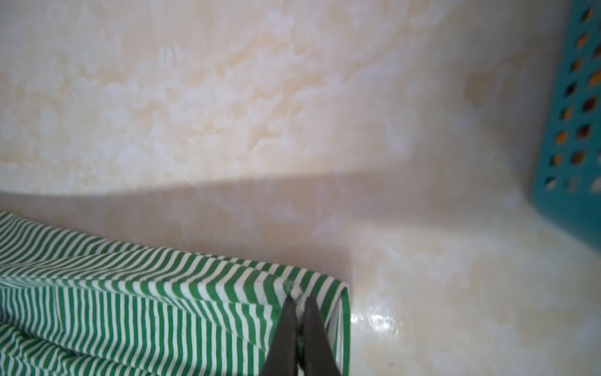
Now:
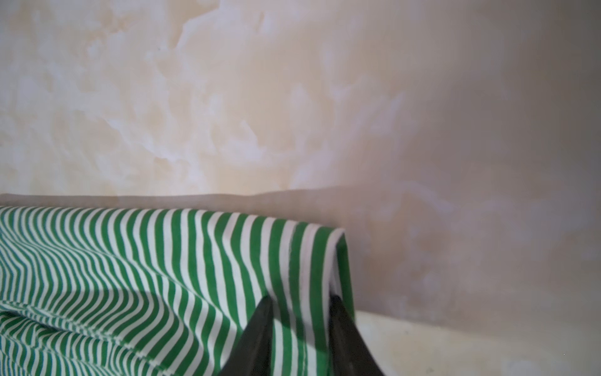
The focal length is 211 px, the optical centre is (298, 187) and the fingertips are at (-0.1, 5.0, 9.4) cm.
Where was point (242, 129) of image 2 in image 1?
[284, 200]
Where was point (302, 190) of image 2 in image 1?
[317, 240]
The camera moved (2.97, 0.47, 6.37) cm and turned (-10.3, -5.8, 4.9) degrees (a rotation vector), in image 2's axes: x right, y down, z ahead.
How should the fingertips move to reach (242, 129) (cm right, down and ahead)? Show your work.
Same point in image 1: (284, 200)
Lens distortion: small
Corrected for the turn = (284, 200) rotated by (10.3, 5.8, -4.9) degrees = (305, 162)
Shift in x = 305 - 242 = 63 px
Pixels from centre = 305 - 298 = 7 px
Depth = (focal length * move right - pixels from centre * move ahead) / shift = (211 * 2.97 - 7 * 6.37) / 63 = (626.67 - 44.59) / 63 = 582.08 / 63 = 9.2 cm
Right of the camera = (x - centre x) * depth / focal length = (242 - 298) * 9.2 / 211 = -2.4 cm
Down from the camera = (y - centre y) * depth / focal length = (129 - 187) * 9.2 / 211 = -2.5 cm
From the fingertips = (right, down, depth) - fingertips = (-2.4, -2.5, 9.2) - (-0.1, 5.0, 9.4) = (-2.3, -7.5, -0.2) cm
If I closed now, would that point be between the fingertips? no
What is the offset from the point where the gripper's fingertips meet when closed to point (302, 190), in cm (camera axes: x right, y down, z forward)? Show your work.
Same point in image 1: (317, 240)
Lens distortion: small
Corrected for the turn = (317, 240) rotated by (10.3, 5.8, -4.9) degrees = (341, 199)
Shift in x = 341 - 302 = 39 px
Pixels from centre = 341 - 298 = 43 px
Depth = (focal length * move right - pixels from centre * move ahead) / shift = (211 * 2.97 - 43 * 6.37) / 39 = (626.67 - 273.91) / 39 = 352.76 / 39 = 9.0 cm
Right of the camera = (x - centre x) * depth / focal length = (302 - 298) * 9.0 / 211 = 0.2 cm
Down from the camera = (y - centre y) * depth / focal length = (190 - 187) * 9.0 / 211 = 0.1 cm
From the fingertips = (right, down, depth) - fingertips = (0.2, 0.1, 9.0) - (-0.1, 5.0, 9.4) = (0.3, -4.9, -0.4) cm
If I closed now, would that point be between the fingertips? no
